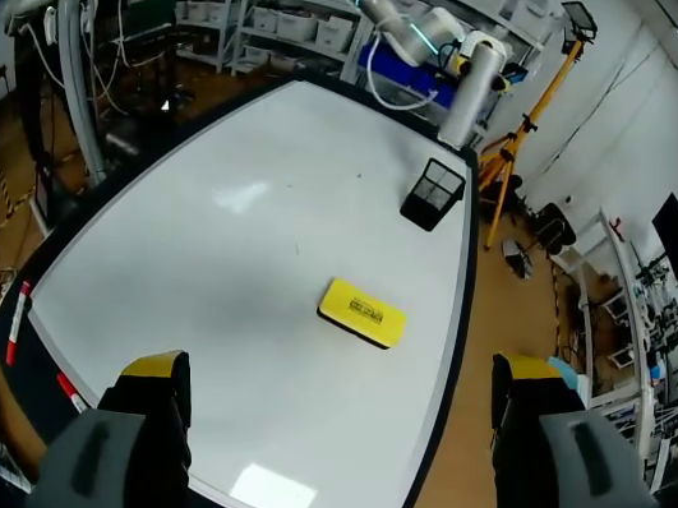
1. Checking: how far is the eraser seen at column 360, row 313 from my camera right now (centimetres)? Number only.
32.5
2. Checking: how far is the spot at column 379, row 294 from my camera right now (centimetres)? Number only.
38.0
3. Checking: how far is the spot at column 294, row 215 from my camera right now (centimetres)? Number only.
41.3
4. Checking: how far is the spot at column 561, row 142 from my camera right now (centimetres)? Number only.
169.5
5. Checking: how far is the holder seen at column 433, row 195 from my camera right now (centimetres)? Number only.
42.7
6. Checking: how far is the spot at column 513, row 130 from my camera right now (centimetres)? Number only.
188.8
